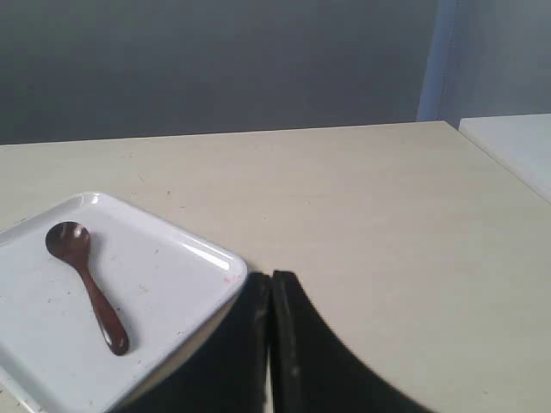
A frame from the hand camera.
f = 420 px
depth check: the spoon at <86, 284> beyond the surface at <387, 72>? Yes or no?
No
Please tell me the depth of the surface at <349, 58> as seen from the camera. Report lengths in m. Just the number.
0.858
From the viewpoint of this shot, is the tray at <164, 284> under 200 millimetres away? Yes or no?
No
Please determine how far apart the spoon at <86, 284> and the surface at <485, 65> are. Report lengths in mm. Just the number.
754
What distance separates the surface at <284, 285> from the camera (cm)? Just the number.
10.5
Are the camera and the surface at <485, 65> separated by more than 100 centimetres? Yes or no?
No
